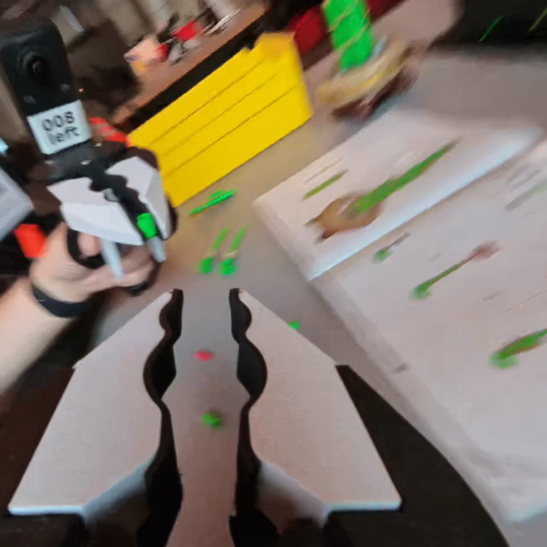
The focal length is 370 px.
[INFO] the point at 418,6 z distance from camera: 0.733 m
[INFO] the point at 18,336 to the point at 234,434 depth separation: 0.129 m
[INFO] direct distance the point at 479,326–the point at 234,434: 0.148 m
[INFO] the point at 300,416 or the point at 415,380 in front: the point at 300,416
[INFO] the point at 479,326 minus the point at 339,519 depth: 0.156 m
